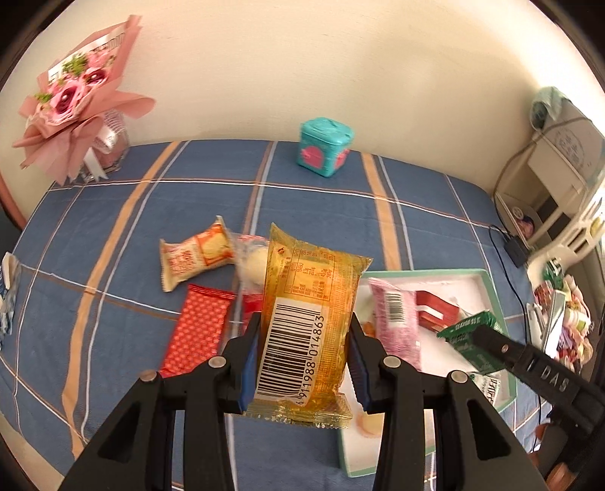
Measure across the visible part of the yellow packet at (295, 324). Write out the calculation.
True size ~ 4.0 cm
Opposite edges: (260, 320), (347, 332)
Size in the image = sqrt((347 - 260)**2 + (332 - 320)**2) = 88 px
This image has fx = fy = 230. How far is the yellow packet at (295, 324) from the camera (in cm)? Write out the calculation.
Depth = focal length * true size / size in the image = 230 * 4.0 / 88 = 10.5 cm
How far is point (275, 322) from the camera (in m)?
0.10
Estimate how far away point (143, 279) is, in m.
0.25
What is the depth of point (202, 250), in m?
0.25
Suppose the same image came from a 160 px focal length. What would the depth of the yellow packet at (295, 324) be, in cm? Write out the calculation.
Depth = focal length * true size / size in the image = 160 * 4.0 / 88 = 7.3 cm
